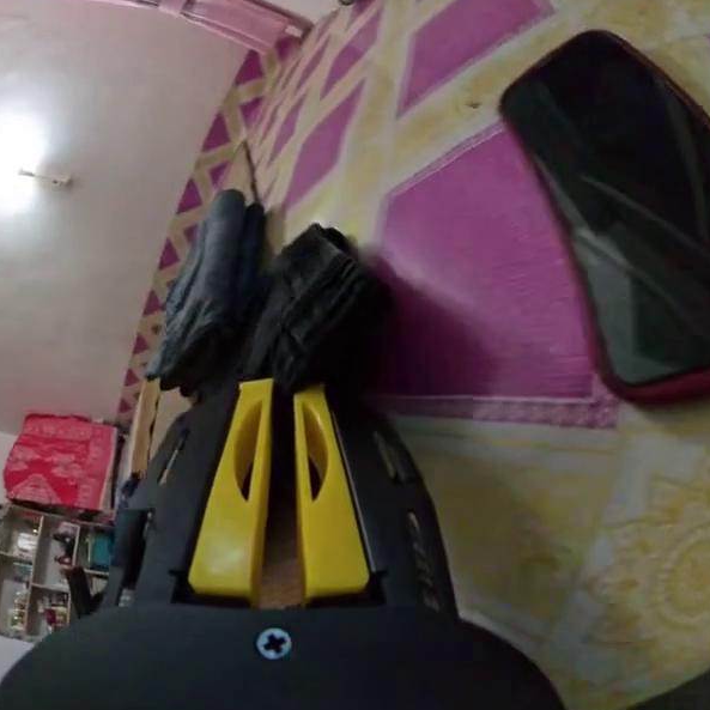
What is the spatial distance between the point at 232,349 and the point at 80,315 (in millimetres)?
2596

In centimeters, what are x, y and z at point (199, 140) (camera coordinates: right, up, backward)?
(-87.6, 133.3, -170.5)

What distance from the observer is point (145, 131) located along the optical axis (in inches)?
60.47

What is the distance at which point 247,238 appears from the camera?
1.749 feet

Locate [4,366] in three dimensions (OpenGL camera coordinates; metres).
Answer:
(-3.233, -0.039, -2.058)

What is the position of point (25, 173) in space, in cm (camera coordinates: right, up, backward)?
(-199.3, 125.0, -131.0)

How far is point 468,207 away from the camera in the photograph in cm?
22.4

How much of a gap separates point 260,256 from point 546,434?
50.9cm

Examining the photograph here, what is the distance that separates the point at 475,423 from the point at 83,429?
149.22 inches

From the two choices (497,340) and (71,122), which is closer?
(497,340)

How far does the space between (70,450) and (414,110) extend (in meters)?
3.741

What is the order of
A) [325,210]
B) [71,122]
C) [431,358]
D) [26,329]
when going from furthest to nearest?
[26,329] → [71,122] → [325,210] → [431,358]

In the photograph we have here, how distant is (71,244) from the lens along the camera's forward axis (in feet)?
5.805

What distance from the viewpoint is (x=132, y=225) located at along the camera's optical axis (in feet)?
6.158

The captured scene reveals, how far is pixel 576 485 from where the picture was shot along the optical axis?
0.129 meters

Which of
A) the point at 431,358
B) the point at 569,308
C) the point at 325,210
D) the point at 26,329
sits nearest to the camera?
the point at 569,308

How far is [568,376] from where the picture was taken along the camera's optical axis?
147 millimetres

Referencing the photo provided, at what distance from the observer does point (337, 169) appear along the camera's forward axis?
16.75 inches

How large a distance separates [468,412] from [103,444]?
368.3 cm

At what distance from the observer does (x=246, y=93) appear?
1601 millimetres

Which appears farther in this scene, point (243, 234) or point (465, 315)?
point (243, 234)

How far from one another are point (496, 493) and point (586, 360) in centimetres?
7.7

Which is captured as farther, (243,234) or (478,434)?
(243,234)
